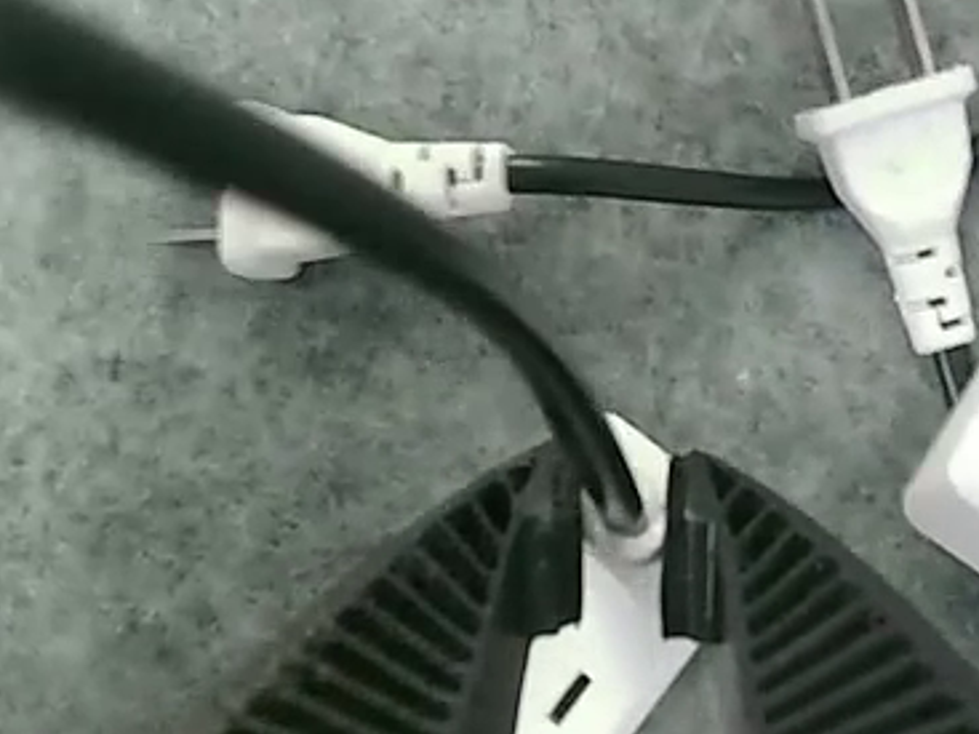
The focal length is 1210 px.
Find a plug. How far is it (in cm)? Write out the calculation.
Position in the image: (897, 142)
Edges: (825, 162), (969, 162)
Span in pixels = 969 - 825 = 144 px
True span ~ 1.9 cm
Depth = focal length * true span / span in pixels = 1210 * 1.9 / 144 = 16.0 cm
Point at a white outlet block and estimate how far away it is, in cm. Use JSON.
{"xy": [601, 671], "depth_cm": 15.8}
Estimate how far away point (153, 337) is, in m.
0.169
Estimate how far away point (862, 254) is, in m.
0.171
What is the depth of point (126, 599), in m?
0.170
